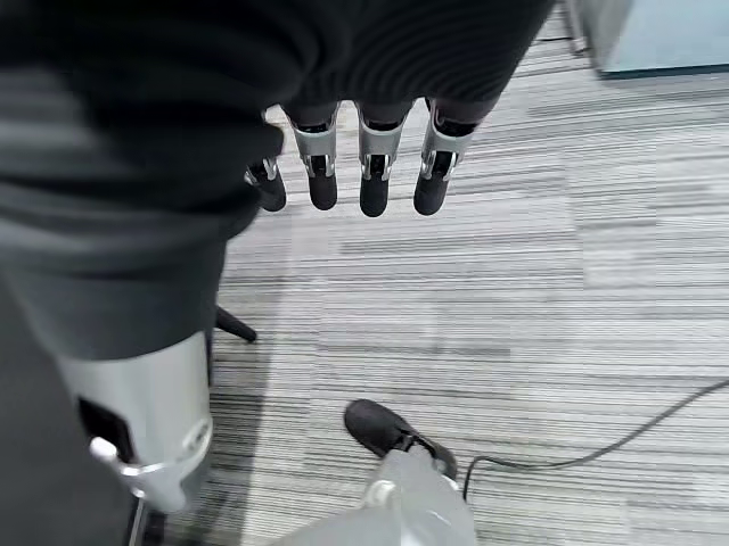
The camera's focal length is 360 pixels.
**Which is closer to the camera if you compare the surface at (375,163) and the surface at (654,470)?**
surface at (375,163)

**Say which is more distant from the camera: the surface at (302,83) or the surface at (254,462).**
surface at (254,462)

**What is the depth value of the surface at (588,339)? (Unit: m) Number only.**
0.544

